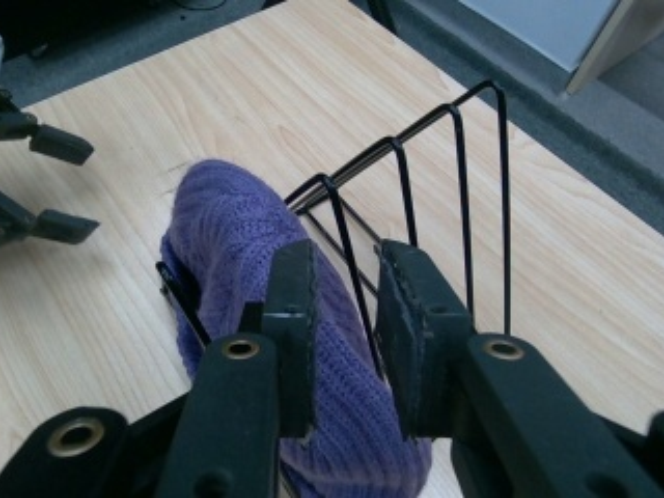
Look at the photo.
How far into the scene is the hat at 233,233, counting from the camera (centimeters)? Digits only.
14.6
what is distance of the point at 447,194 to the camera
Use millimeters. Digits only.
385
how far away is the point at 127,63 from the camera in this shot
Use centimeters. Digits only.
136.3
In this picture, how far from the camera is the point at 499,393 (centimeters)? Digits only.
6.1
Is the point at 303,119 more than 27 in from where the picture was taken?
No
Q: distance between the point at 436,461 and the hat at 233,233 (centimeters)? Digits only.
21.2
